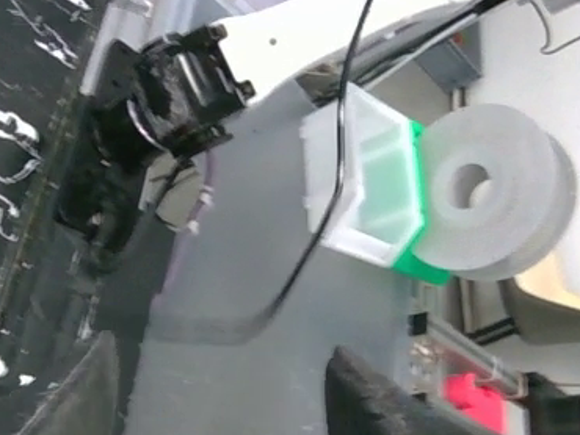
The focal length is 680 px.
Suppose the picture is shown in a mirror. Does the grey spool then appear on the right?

No

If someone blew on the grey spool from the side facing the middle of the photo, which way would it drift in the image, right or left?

Right

